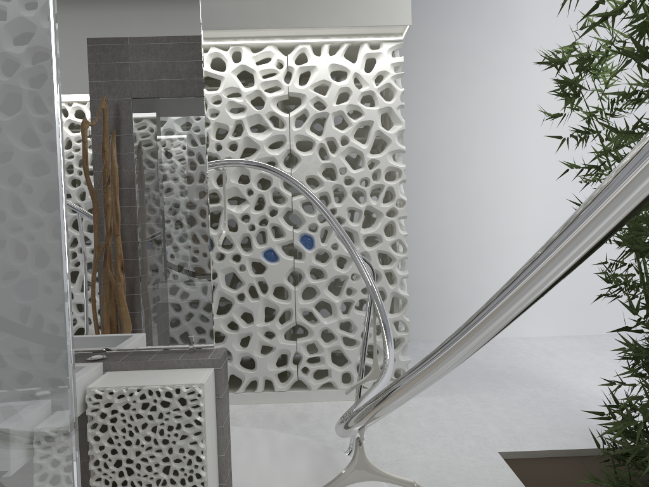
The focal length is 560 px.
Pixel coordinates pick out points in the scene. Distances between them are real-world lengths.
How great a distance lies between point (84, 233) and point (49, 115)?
180cm

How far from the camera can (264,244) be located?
492 cm

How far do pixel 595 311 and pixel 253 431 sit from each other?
5242mm

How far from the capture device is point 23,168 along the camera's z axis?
86cm

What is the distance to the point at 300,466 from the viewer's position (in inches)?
131

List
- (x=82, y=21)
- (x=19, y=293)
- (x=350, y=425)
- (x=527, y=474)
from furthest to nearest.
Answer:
1. (x=527, y=474)
2. (x=82, y=21)
3. (x=350, y=425)
4. (x=19, y=293)

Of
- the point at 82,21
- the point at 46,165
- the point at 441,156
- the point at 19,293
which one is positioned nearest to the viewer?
the point at 19,293

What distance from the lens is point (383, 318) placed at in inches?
131

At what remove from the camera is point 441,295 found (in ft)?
23.7

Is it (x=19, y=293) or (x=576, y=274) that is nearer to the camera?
(x=19, y=293)

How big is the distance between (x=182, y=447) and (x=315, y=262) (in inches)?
109

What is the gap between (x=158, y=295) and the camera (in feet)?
8.66

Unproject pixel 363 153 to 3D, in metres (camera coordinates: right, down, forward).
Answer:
(0.34, -0.78, 4.86)

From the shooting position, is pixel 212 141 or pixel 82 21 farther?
pixel 212 141

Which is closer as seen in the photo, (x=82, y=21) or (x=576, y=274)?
(x=82, y=21)

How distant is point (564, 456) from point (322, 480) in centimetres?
177

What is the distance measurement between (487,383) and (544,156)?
3309 millimetres

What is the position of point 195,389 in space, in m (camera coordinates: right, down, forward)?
(-0.52, 0.59, 2.27)

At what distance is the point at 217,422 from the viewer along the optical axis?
2.54m

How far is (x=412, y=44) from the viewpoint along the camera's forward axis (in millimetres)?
7076

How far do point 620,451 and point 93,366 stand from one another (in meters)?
2.28

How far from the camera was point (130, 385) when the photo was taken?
230 cm

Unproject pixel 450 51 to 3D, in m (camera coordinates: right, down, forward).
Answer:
(1.59, -2.42, 7.09)
